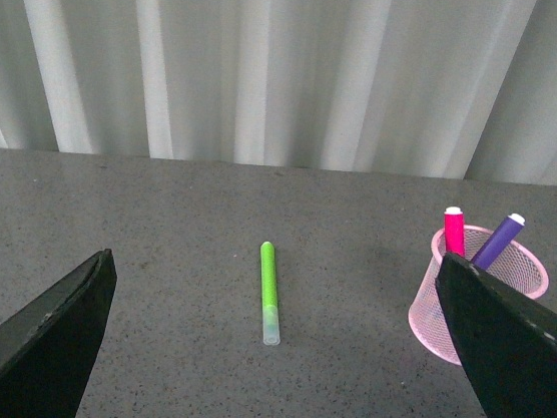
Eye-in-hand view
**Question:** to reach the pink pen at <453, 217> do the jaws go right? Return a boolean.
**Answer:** true

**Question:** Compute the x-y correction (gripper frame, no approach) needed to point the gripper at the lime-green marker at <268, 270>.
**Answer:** 1.1 inches right, then 9.4 inches down

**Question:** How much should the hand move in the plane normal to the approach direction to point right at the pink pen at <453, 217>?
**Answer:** 6.3 inches right, then 4.3 inches down

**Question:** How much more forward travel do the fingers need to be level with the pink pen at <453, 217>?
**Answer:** around 7.0 inches

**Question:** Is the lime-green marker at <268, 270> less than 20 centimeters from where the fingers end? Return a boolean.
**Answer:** false

